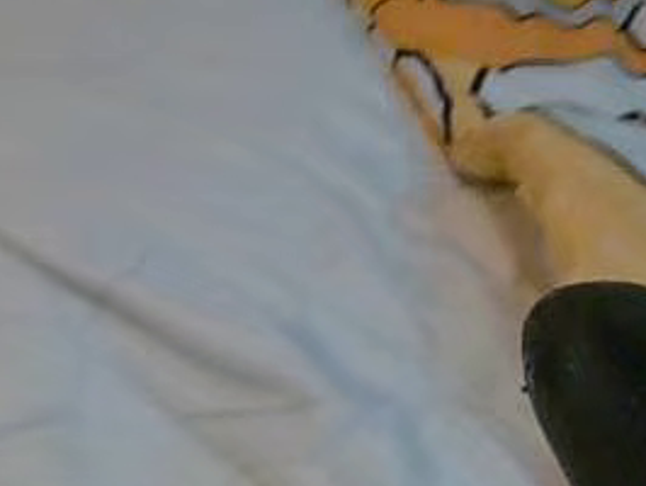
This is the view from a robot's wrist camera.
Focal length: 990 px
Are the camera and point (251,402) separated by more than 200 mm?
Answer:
Yep
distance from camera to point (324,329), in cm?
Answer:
About 40.0 cm
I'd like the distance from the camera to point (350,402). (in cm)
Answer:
About 36.8 cm
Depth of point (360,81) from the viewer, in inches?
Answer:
About 23.2 in
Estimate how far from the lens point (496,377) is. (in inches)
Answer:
About 15.3 in
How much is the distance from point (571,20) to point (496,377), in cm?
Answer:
About 33.5 cm
